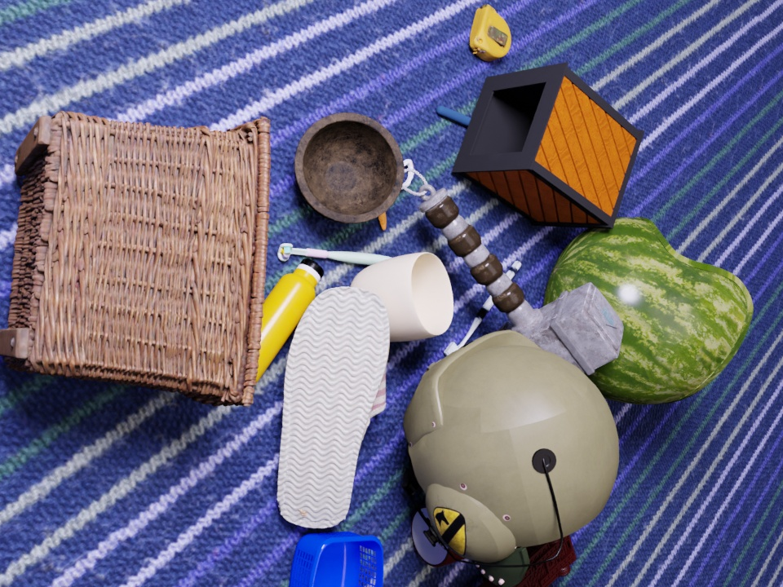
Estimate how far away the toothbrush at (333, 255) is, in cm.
85.9
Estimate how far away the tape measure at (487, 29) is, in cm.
101.7
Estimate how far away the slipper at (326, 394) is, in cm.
80.6
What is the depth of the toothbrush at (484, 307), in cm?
100.4
